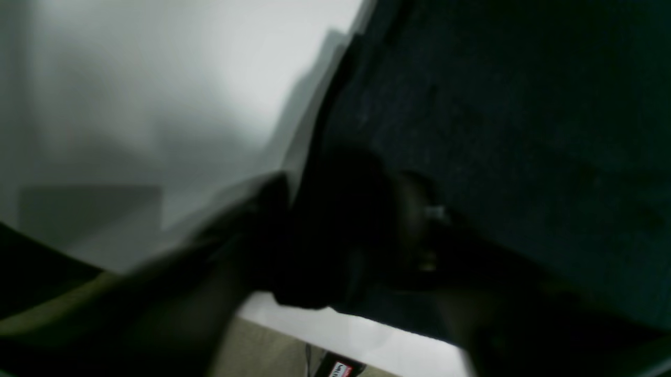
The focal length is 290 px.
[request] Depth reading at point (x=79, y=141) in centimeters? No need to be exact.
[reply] The depth is 11 centimeters.
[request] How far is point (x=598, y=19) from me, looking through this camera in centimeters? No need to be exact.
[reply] Maybe 12 centimeters.
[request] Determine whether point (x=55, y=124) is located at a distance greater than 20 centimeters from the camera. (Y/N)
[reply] N
